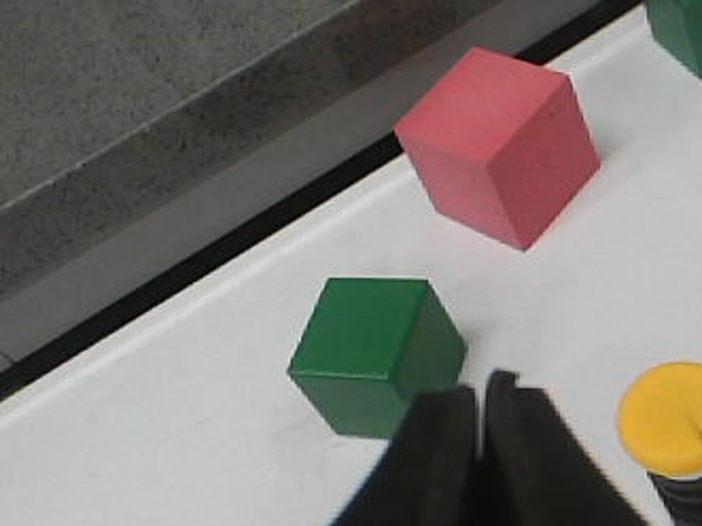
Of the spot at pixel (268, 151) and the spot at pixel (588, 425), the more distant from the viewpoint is the spot at pixel (268, 151).
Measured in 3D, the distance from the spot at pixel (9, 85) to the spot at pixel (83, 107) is 73 millimeters.
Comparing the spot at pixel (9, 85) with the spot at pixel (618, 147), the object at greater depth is the spot at pixel (9, 85).
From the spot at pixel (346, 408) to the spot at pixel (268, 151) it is 155 millimeters.
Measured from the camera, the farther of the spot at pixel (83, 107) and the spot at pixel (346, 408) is the spot at pixel (83, 107).
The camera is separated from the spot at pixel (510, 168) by 446 millimeters.
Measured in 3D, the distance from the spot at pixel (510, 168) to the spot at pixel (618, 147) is 77 millimeters.
